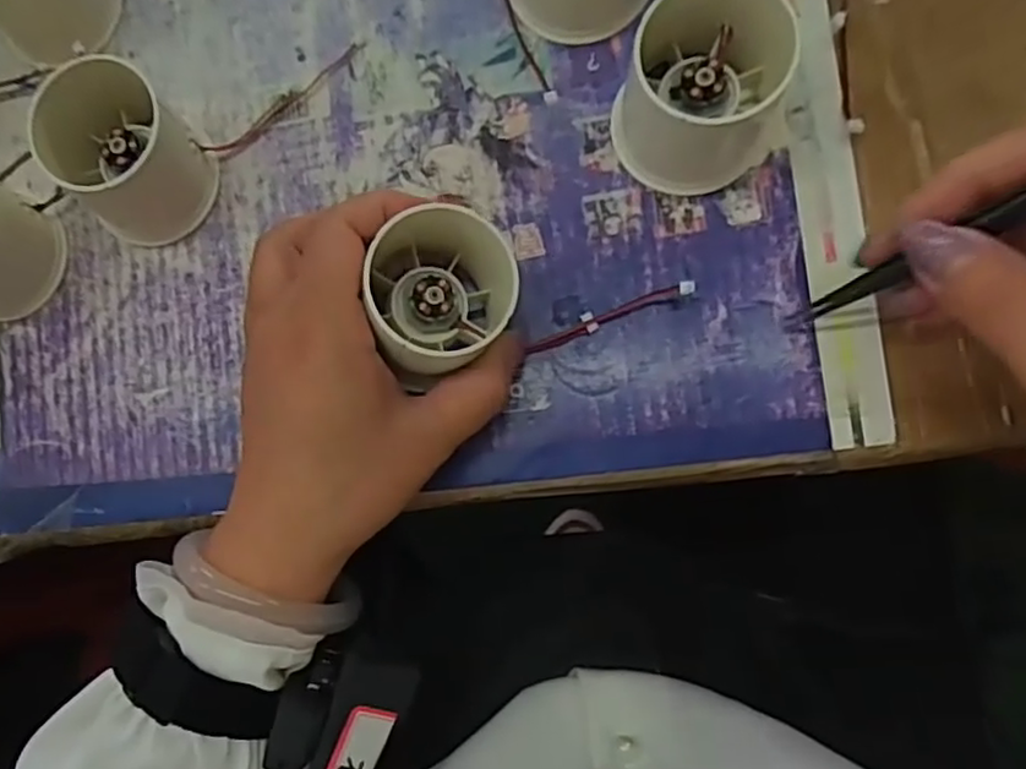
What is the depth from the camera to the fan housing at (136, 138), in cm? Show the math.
Edges: (51, 72), (190, 234)
True size parallel to the image plane ≈ 8.4 cm
Size in the image = √((190 − 51)² + (234 − 72)²) = 213 px
Focal length ≈ 770 px
Distance = focal length × true size / size in the image = 770 × 8.4 / 213 = 30.4 cm
